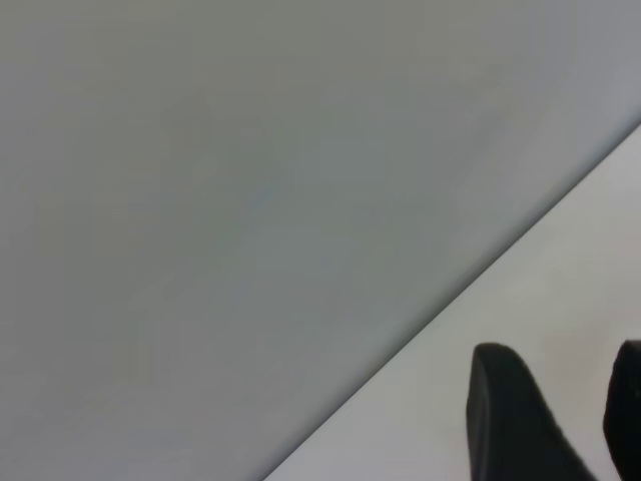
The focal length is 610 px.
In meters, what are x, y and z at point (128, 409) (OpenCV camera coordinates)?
(-0.135, 0.110, 0.419)

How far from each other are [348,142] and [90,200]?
0.548ft

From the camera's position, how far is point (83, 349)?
37.0 cm

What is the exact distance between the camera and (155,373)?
1.366ft

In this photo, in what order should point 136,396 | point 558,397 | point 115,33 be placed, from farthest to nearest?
point 558,397
point 136,396
point 115,33

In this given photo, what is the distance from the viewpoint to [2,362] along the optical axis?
34.2 centimetres

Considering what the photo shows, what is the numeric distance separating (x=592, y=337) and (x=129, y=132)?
0.417 meters

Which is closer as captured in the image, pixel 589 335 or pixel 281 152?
pixel 281 152

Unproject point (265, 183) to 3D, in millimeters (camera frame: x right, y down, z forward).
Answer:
(-38, -40, 383)

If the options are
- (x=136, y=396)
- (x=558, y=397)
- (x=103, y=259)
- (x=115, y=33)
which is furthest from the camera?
(x=558, y=397)

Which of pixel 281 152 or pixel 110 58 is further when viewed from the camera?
pixel 281 152

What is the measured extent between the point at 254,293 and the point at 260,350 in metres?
0.060

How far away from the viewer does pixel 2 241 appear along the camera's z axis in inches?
12.06

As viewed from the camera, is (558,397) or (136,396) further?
(558,397)

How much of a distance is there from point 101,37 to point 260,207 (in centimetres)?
14.4

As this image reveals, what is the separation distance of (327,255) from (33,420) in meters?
0.219

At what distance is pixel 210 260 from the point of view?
1.281 ft

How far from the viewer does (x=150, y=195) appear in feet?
1.113

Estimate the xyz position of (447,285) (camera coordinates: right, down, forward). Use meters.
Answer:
(0.115, 0.036, 0.589)

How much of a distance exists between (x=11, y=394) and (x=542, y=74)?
442 millimetres

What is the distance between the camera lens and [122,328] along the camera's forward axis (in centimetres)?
37.9

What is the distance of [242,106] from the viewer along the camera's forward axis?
1.123 ft

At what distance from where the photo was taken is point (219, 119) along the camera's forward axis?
0.338 metres
